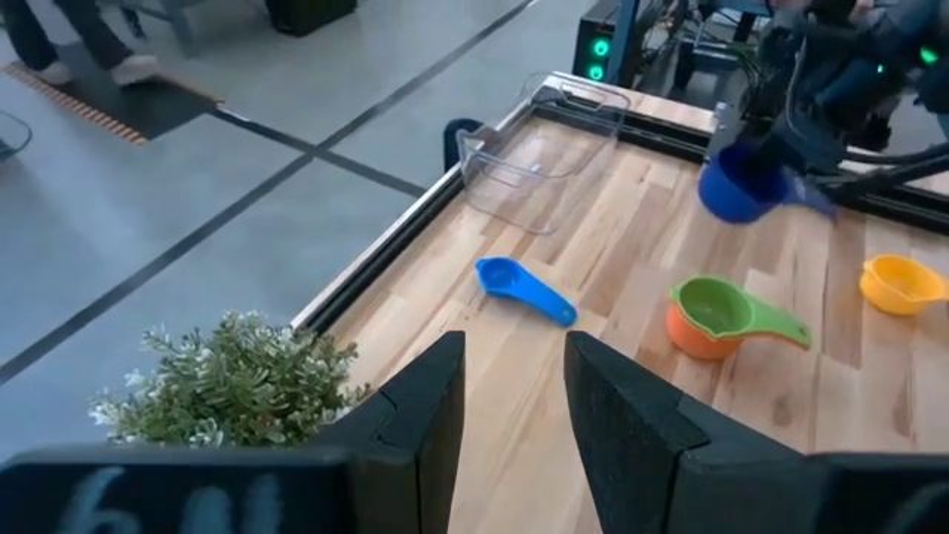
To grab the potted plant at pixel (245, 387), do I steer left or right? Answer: The potted plant at pixel (245, 387)? left.
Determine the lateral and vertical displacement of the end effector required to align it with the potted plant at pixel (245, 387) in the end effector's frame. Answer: Go 13.7 cm left and 9.3 cm down.
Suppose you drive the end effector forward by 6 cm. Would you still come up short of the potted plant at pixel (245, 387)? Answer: yes
